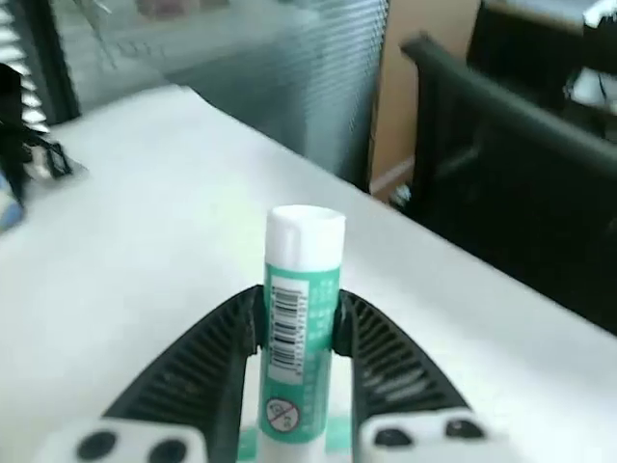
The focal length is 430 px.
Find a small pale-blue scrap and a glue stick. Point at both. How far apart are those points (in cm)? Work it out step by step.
Small pale-blue scrap: at (10, 202), depth ≈ 45.5 cm
Glue stick: at (305, 235), depth ≈ 11.9 cm
Difference in the image plane ≈ 32.0 cm
Depth difference = 45.5 - 11.9 = 33.6 cm
Straight-line distance = sqrt(difference in the image plane^2 + depth difference^2) = sqrt(32.0^2 + 33.6^2) = 46.4 cm
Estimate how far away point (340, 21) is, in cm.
101.5
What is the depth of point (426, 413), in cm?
8.3
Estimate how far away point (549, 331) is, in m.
0.419
